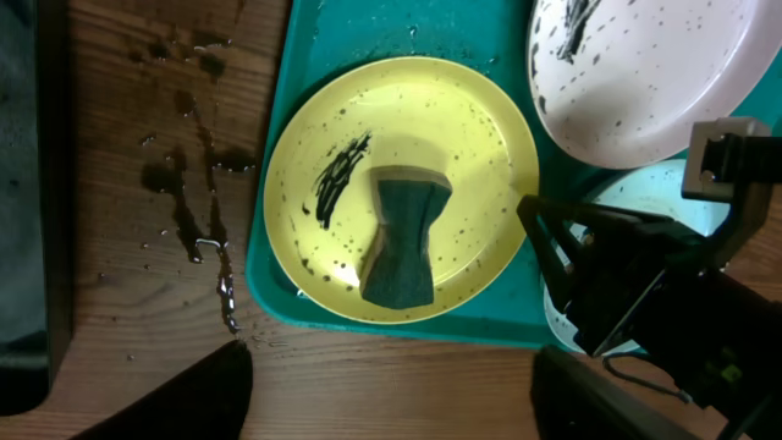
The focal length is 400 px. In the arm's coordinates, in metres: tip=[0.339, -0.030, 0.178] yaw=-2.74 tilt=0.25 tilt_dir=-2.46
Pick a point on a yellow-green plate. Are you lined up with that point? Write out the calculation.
Yellow-green plate: at (444, 122)
Going straight down, the gripper lands at: (325, 169)
Error right in the picture: about 0.078 m
Error up in the picture: about 0.029 m
Picture right, in the arm's axes = (cos(yaw), sin(yaw)) = (cos(-2.74), sin(-2.74)) = (-0.920, -0.391)
Picture up, in the arm's axes = (-sin(yaw), cos(yaw)) = (0.391, -0.920)
Move = error right * picture right + error up * picture up = 0.078 * (-0.920, -0.391) + 0.029 * (0.391, -0.920) = (-0.060, -0.057) m
New position = tip + move = (0.339, -0.030) + (-0.060, -0.057) = (0.279, -0.087) m
Length of the move = sqrt((-0.060)^2 + (-0.057)^2) = 0.083 m
Lined up (within 0.02 m)? 0.083 >= 0.02, so no
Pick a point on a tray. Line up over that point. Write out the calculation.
Tray: at (346, 32)
Going straight down, the gripper lands at: (325, 169)
Error right in the picture: about 0.016 m
Error up in the picture: about 0.082 m
Picture right, in the arm's axes = (cos(yaw), sin(yaw)) = (cos(-2.74), sin(-2.74)) = (-0.920, -0.391)
Picture up, in the arm's axes = (-sin(yaw), cos(yaw)) = (0.391, -0.920)
Move = error right * picture right + error up * picture up = 0.016 * (-0.920, -0.391) + 0.082 * (0.391, -0.920) = (0.017, -0.082) m
New position = tip + move = (0.339, -0.030) + (0.017, -0.082) = (0.356, -0.112) m
Length of the move = sqrt(0.017^2 + (-0.082)^2) = 0.084 m
Lined up before the move (within 0.02 m)? 0.084 >= 0.02, so no
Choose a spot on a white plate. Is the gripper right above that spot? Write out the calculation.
White plate: at (672, 59)
Going straight down, the gripper lands at: (325, 169)
Error right in the picture: about 0.246 m
Error up in the picture: about 0.072 m
Picture right, in the arm's axes = (cos(yaw), sin(yaw)) = (cos(-2.74), sin(-2.74)) = (-0.920, -0.391)
Picture up, in the arm's axes = (-sin(yaw), cos(yaw)) = (0.391, -0.920)
Move = error right * picture right + error up * picture up = 0.246 * (-0.920, -0.391) + 0.072 * (0.391, -0.920) = (-0.198, -0.162) m
New position = tip + move = (0.339, -0.030) + (-0.198, -0.162) = (0.141, -0.192) m
Length of the move = sqrt((-0.198)^2 + (-0.162)^2) = 0.256 m
Lined up (within 0.02 m)? 0.256 >= 0.02, so no
